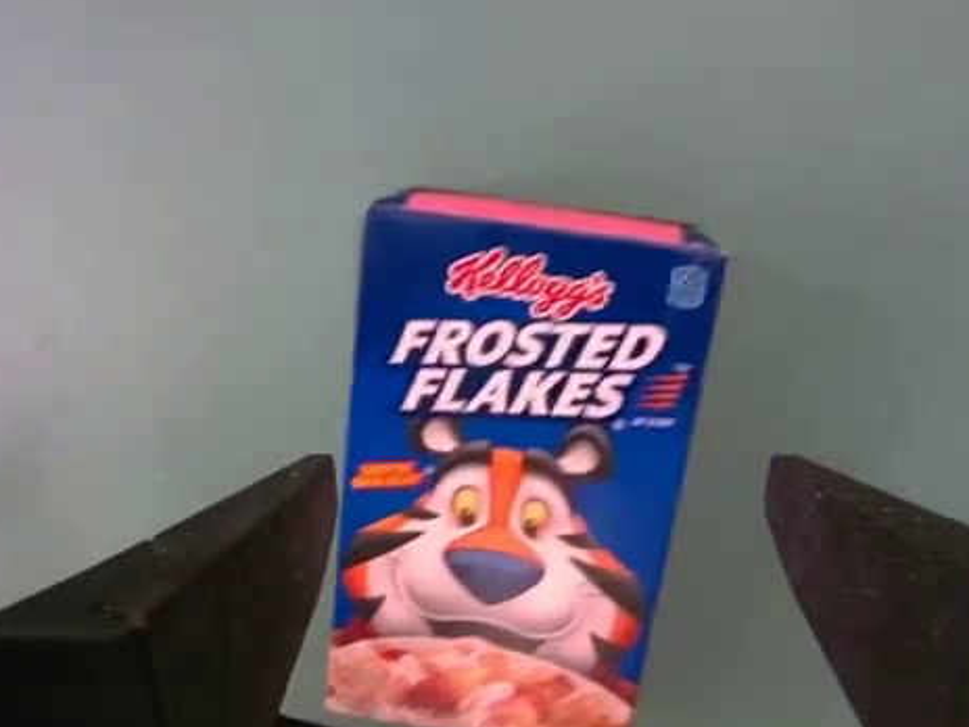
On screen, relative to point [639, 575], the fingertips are higher.
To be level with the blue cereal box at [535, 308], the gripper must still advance 3 centimeters.
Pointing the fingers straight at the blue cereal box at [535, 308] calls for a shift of 0 centimeters to the left and 2 centimeters up.
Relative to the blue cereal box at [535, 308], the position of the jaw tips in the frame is lower.
